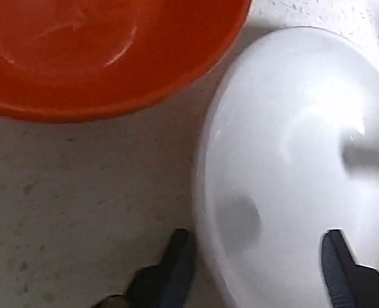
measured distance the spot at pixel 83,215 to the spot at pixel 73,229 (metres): 0.005
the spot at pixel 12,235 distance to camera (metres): 0.076
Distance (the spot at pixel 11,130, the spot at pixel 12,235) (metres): 0.026
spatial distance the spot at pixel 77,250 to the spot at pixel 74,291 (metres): 0.011
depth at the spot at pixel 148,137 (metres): 0.097
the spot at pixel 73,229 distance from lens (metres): 0.083
